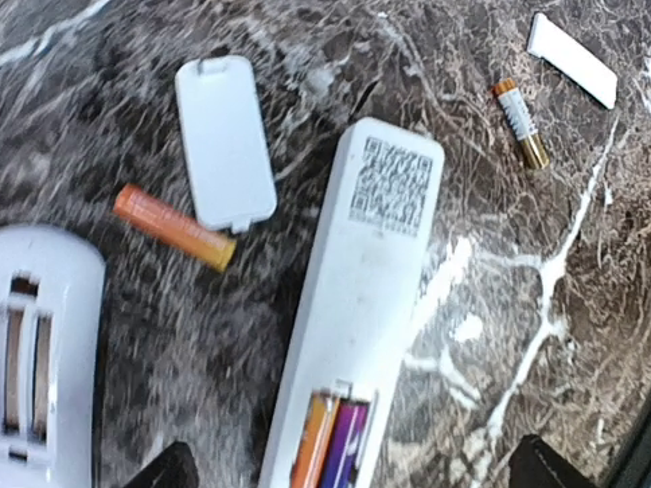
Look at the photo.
Q: Which side of the purple battery at [351, 416], left or right, should a spoon go if it must sit between the purple battery at [351, 416] and the orange battery at [158, 219] in the picture?
A: Left.
Q: Which side of the purple battery at [351, 416], right or left in the camera view, faces away from the orange battery at [158, 219]?
A: Right.
Q: Which has less clearance from the photo's bottom edge, the orange battery at [158, 219] or the purple battery at [351, 416]?
A: The purple battery.
